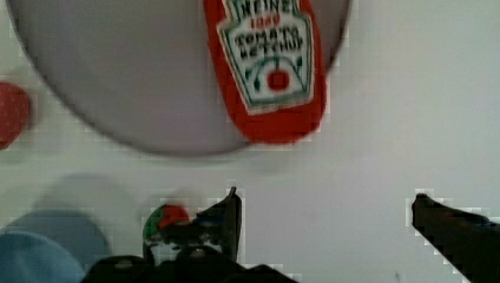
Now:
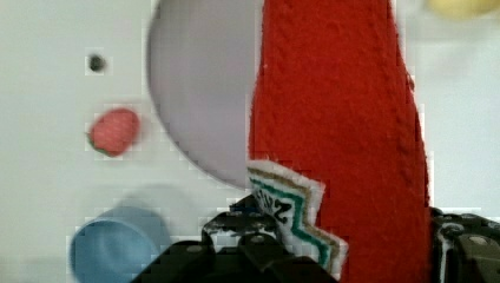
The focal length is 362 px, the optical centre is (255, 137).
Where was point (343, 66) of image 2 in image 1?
out of view
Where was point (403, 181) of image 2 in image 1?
moved
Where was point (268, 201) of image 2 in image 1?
moved
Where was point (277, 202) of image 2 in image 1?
moved
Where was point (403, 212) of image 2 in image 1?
moved
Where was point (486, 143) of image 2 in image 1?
out of view
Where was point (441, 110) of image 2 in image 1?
out of view
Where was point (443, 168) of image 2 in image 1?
out of view
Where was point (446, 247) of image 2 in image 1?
on the gripper
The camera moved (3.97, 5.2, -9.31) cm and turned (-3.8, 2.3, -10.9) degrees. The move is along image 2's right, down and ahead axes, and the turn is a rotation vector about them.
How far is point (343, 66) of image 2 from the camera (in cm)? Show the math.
Match in image 1: out of view, so can't triangulate
Depth ~ 13.4 cm
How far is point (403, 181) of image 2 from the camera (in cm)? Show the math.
Match in image 1: it moved, so can't triangulate
Depth ~ 12.9 cm
